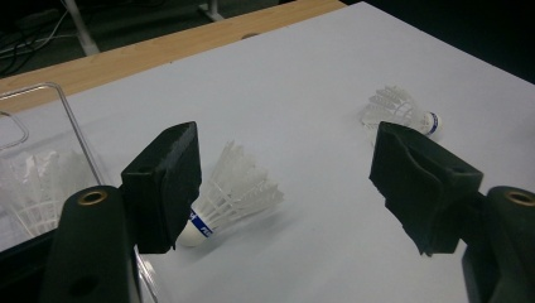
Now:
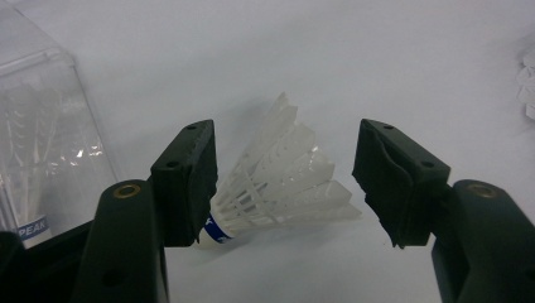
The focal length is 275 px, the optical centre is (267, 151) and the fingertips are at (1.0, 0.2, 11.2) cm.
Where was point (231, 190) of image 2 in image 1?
[210, 197]
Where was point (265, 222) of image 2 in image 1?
[236, 219]
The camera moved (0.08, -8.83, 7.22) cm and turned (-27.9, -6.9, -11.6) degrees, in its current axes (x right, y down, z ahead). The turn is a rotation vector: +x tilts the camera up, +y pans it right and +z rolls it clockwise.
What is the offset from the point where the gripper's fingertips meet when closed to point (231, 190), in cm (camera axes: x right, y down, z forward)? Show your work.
In image 1: (210, 197)
Lens distortion: small
Corrected for the turn = (210, 197) rotated by (27.9, 6.9, 11.6) degrees = (248, 51)
Parallax in y = 51 - 190 = -139 px
Pixels from centre = 51 - 151 = -100 px
Depth = (focal length · move down - pixels from centre · move ahead) / parallax = (275 · (-8.83) - (-100) · 7.22) / (-139) = (-2428.25 - (-722)) / (-139) = -1706.25 / (-139) = 12.3 cm
Right of the camera = (x - centre x) · depth / focal length = (231 - 267) · 12.3 / 275 = -1.6 cm
Down from the camera = (y - centre y) · depth / focal length = (190 - 151) · 12.3 / 275 = 1.7 cm
From the fingertips = (right, down, depth) - fingertips = (-1.6, 1.7, 12.3) - (1.0, 0.2, 11.2) = (-2.6, 1.5, 1.1) cm
Between the fingers? maybe
